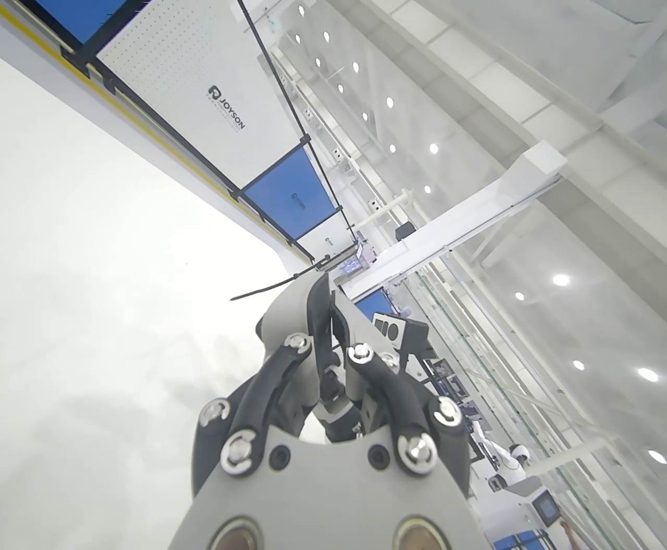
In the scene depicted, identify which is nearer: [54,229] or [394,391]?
[394,391]

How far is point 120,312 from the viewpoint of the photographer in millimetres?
214

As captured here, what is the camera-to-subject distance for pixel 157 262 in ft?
0.933

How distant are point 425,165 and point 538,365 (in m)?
4.021

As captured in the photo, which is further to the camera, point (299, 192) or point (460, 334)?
point (460, 334)

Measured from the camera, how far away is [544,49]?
100.45 inches

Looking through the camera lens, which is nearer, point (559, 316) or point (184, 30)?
point (184, 30)

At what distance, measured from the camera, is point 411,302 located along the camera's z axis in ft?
15.073

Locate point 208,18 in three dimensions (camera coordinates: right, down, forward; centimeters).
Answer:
(-63.4, -139.8, 123.5)

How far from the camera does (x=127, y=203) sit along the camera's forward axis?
0.948 feet

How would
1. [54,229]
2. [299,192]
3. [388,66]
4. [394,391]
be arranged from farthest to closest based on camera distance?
[388,66] → [299,192] → [54,229] → [394,391]

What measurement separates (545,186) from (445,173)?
1593 mm

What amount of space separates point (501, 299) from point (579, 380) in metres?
1.527

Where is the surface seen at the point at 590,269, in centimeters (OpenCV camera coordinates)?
(313.4, -15.6, 276.4)

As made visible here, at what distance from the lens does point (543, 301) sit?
137.94 inches

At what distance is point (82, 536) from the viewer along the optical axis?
0.130 metres

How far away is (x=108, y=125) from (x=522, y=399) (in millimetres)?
6417

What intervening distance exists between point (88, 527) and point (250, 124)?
2017 mm

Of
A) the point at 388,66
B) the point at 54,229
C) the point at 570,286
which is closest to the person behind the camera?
the point at 54,229

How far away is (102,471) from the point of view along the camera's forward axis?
151 mm

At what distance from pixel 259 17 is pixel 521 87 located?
156.69 inches

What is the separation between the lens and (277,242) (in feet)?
8.491

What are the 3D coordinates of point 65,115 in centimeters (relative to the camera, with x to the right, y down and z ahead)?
(-30.7, -19.5, 27.3)
